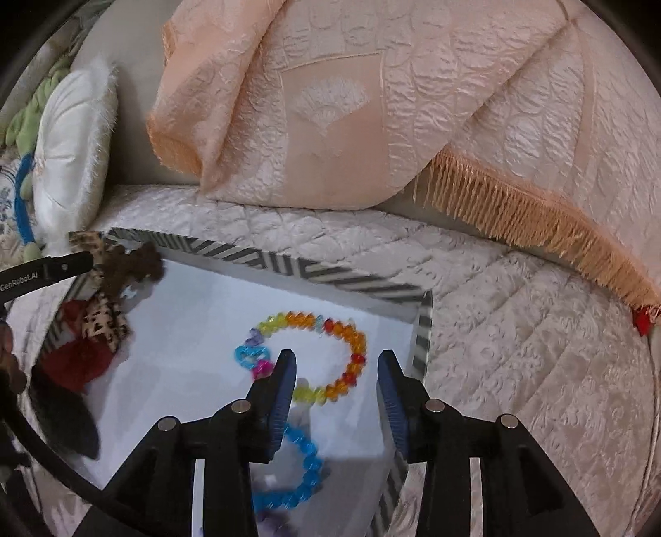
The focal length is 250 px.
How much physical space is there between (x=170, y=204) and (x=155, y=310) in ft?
0.644

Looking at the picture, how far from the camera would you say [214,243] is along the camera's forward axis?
0.558ft

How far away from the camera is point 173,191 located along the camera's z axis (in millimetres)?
327

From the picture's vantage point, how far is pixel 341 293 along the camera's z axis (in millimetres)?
165

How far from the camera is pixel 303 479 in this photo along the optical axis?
0.110 m

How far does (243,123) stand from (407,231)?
193mm

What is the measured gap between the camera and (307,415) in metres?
0.136

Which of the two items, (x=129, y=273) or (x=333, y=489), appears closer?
(x=333, y=489)

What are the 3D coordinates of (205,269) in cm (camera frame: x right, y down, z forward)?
(-10.8, -2.0, 19.6)

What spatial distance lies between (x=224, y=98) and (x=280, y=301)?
19.5cm

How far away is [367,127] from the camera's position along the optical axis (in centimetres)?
15.4

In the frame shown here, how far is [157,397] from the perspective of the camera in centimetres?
14.0

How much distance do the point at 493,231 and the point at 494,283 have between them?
0.043 m

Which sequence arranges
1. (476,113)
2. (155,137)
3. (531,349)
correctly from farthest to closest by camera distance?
(155,137), (531,349), (476,113)

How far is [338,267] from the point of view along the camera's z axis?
0.149 metres

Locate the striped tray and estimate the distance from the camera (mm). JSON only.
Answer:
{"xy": [331, 276], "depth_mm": 157}

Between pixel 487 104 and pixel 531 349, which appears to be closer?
pixel 487 104

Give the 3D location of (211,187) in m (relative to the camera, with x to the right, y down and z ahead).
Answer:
(-0.148, -0.129, 0.268)
